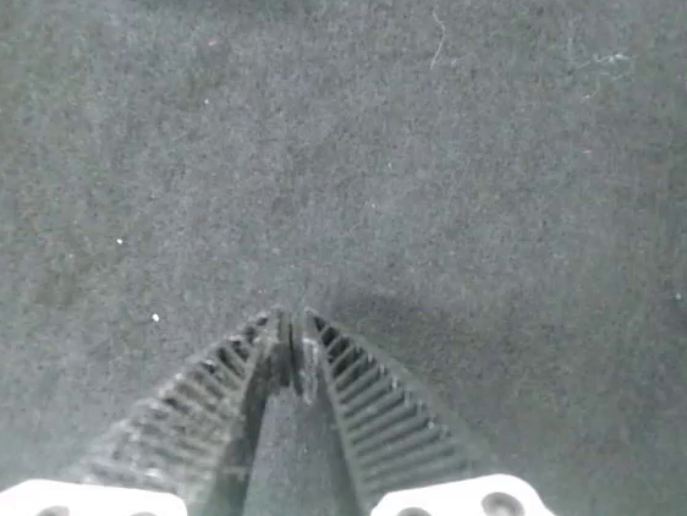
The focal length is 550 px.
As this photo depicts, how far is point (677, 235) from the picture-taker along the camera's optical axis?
0.135 m

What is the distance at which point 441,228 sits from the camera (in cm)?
13.5

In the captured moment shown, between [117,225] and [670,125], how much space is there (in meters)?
0.136

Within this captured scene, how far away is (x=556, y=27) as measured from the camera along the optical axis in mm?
137

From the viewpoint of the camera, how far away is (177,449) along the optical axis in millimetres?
85

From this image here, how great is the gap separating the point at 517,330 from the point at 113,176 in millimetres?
105

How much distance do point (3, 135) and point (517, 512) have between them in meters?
0.139

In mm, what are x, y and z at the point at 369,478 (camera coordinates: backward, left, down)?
(-82, -4, 32)

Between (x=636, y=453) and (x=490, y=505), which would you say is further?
(x=636, y=453)

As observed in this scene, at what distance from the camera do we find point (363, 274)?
134 mm

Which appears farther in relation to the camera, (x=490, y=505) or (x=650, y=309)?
(x=650, y=309)

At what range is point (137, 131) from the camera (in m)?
0.136

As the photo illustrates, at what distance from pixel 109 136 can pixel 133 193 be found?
0.016 metres

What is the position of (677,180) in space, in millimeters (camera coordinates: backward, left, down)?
(-135, -80, -19)

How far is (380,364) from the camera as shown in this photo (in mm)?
105

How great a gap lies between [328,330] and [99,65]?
8.8 centimetres

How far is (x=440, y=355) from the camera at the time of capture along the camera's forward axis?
134mm

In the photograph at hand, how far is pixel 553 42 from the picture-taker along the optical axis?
13.7 cm

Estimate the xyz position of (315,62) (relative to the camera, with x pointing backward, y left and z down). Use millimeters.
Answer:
(-137, 7, -48)

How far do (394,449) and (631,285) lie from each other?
3.15 inches
